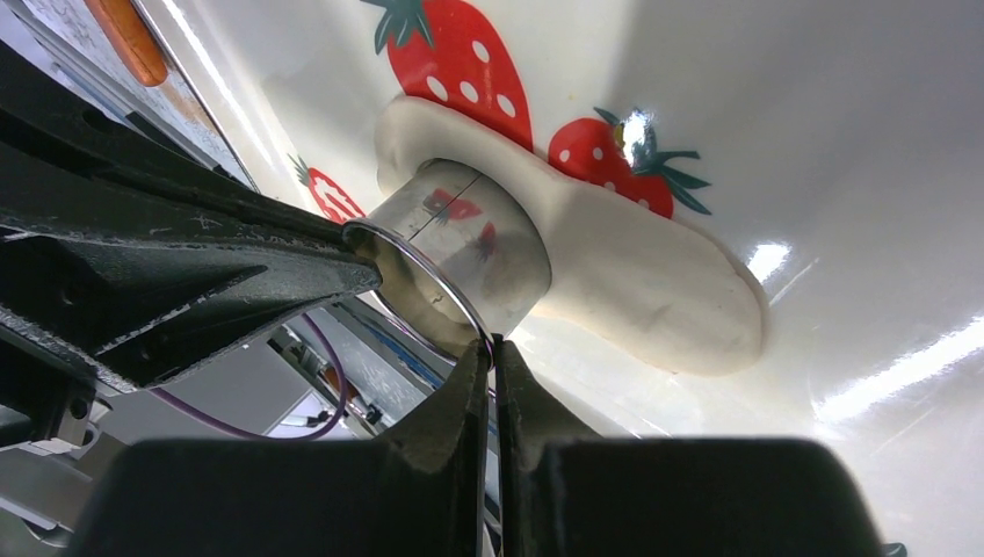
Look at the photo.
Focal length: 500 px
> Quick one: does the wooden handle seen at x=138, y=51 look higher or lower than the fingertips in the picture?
Higher
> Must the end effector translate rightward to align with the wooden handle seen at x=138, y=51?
Nope
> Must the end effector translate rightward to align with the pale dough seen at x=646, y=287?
Yep
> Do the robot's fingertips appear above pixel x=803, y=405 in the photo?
Yep
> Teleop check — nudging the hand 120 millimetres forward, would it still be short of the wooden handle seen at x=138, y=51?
Yep
